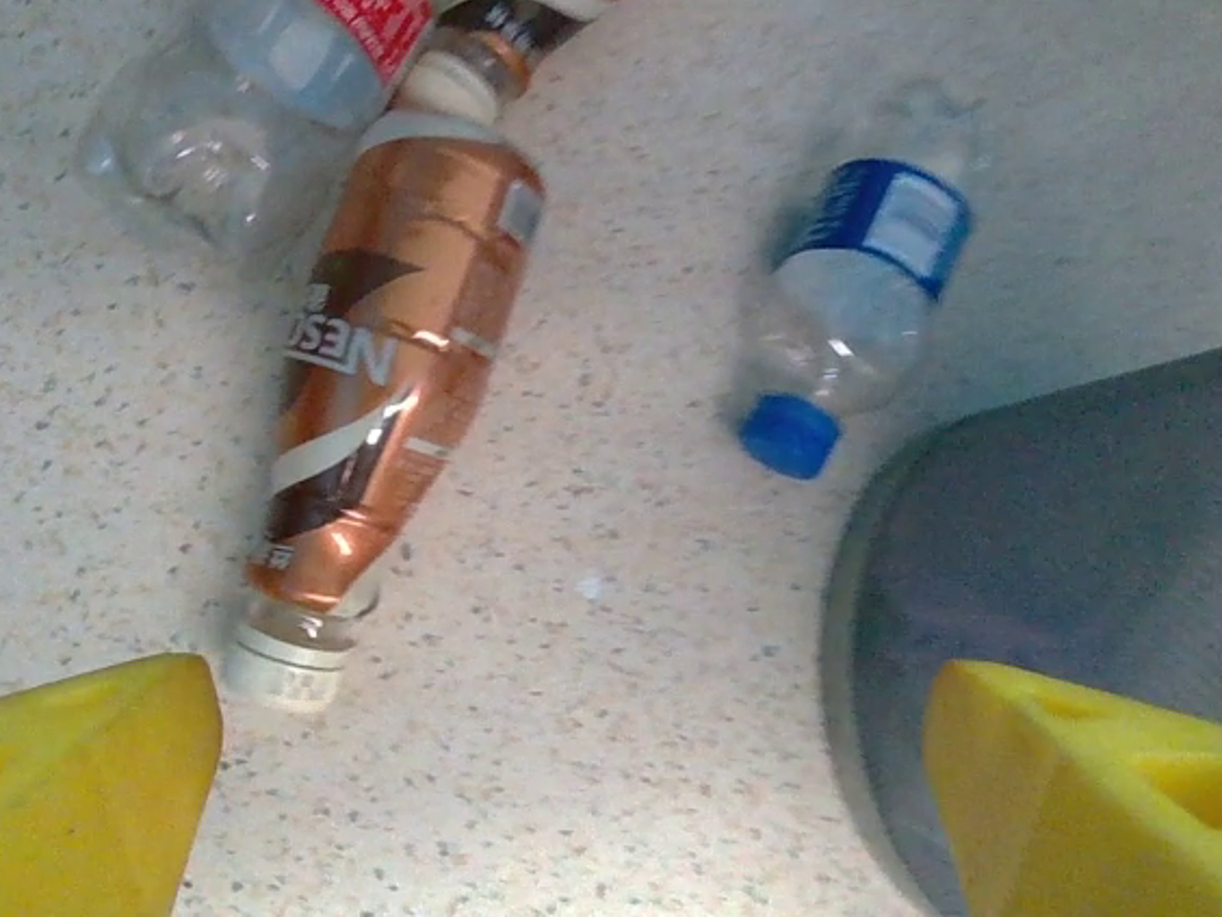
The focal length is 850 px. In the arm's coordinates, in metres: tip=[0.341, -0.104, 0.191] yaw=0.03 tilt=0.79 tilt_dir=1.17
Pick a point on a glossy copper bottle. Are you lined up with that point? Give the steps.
Glossy copper bottle: at (395, 365)
Going straight down, the gripper lands at: (360, 637)
Offset right in the picture ≈ 0.001 m
Offset up in the picture ≈ 0.069 m
Picture right, in the arm's axes = (cos(yaw), sin(yaw)) = (cos(0.03), sin(0.03)) = (1.000, 0.030)
Picture up, in the arm's axes = (-sin(yaw), cos(yaw)) = (-0.030, 1.000)
Move = offset right × picture right + offset up × picture up = 0.001 × (1.000, 0.030) + 0.069 × (-0.030, 1.000) = (-0.001, 0.069) m
New position = tip + move = (0.341, -0.104) + (-0.001, 0.069) = (0.340, -0.035) m
Length of the move = √((-0.001)² + 0.069²) = 0.069 m
Lined up (within 0.02 m)? 0.069 ≥ 0.02, so no
